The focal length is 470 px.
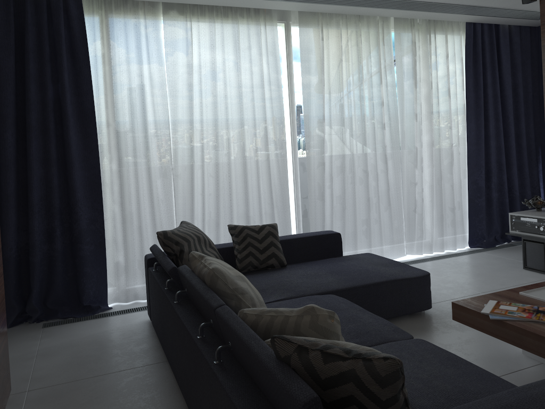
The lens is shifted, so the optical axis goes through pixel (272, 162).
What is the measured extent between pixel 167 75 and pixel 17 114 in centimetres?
123

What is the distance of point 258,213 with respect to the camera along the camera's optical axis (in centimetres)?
444

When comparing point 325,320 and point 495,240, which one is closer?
point 325,320

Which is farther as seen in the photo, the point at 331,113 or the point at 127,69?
the point at 331,113

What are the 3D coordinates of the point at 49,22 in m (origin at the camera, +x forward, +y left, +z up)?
(3.76, 1.79, 1.12)

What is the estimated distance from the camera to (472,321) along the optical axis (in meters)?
2.45

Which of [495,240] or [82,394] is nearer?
[82,394]

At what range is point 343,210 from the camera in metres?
4.70

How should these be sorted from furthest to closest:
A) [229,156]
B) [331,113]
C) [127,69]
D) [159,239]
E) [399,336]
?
[331,113] > [229,156] > [127,69] > [159,239] > [399,336]

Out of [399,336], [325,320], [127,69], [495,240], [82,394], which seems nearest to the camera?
[325,320]

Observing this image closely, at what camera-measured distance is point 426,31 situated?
510 centimetres

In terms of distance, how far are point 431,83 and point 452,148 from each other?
759 mm

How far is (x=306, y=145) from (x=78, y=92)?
2.09 metres

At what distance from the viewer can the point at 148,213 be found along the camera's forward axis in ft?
13.4

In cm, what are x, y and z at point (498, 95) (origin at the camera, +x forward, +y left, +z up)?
(544, -261, 77)

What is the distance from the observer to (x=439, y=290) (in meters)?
3.89

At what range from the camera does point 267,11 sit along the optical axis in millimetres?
4489

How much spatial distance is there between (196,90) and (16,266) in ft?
6.69

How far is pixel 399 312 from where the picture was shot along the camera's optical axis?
10.6 feet

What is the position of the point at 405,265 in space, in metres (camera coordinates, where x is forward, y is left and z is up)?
(3.61, -1.02, -0.79)

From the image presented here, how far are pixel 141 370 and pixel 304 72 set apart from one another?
2.99 metres

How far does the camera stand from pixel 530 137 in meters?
5.69

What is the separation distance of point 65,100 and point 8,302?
1602 mm
